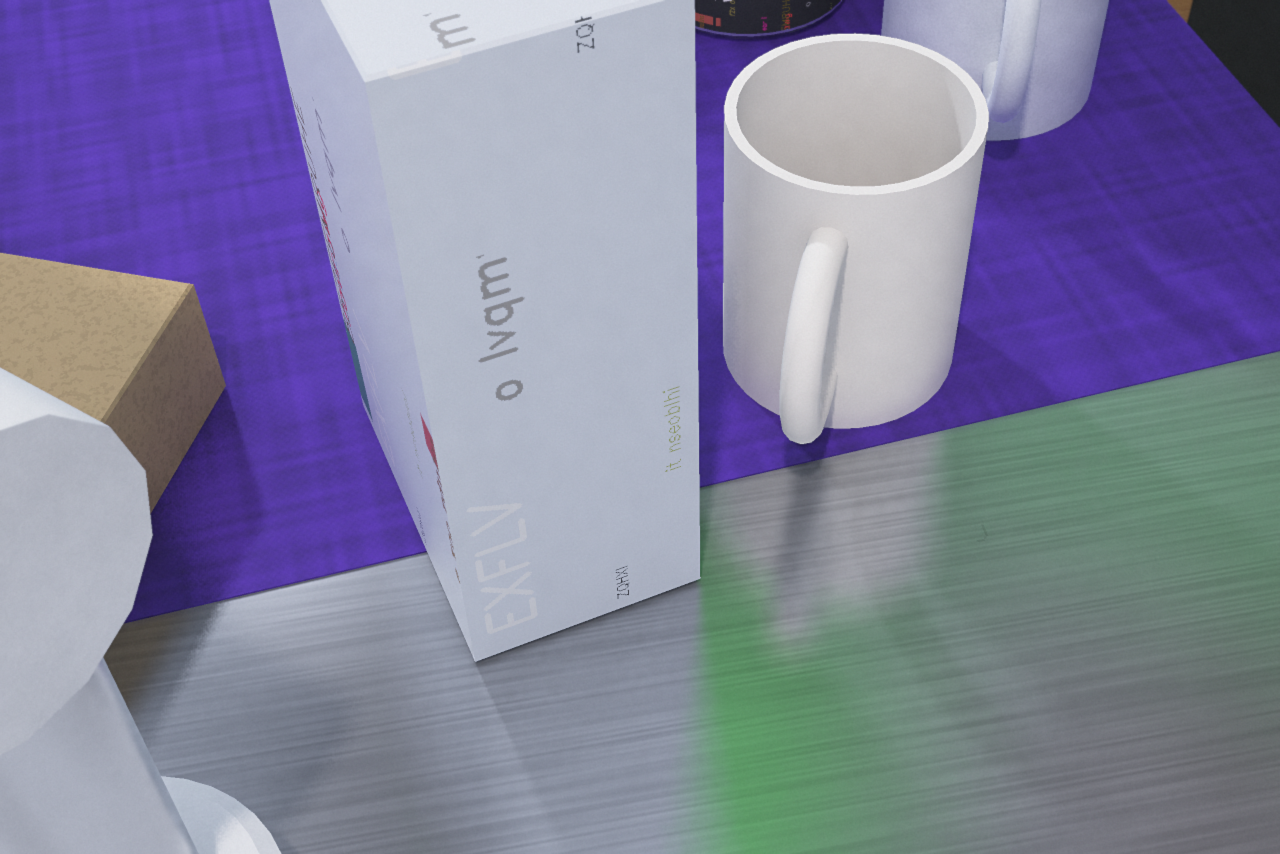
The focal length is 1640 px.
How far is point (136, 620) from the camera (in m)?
0.419
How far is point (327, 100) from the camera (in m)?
0.329
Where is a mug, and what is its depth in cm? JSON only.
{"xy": [847, 232], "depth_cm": 40.1}
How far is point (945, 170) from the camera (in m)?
0.397
